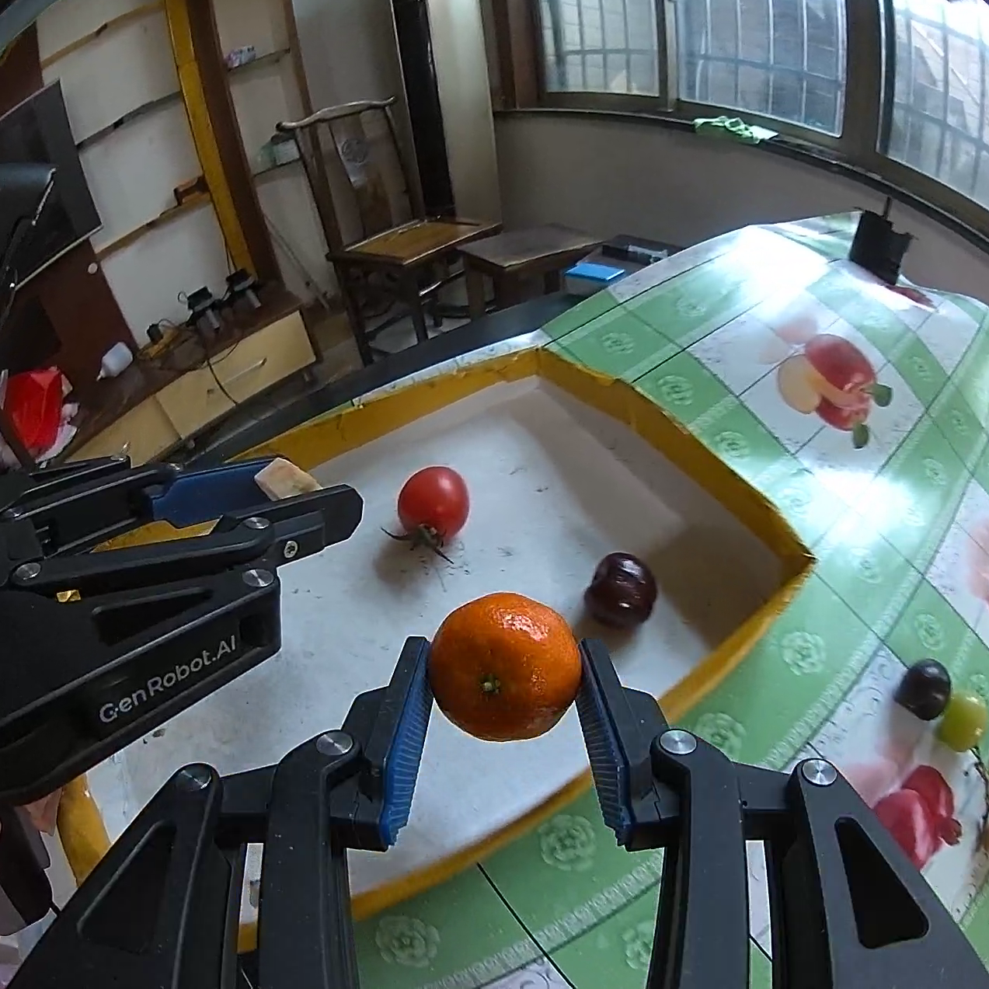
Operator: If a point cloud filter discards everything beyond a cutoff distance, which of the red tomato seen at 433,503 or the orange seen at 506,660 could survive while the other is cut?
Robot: the orange
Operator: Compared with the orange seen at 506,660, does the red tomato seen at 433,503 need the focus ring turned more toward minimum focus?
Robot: no
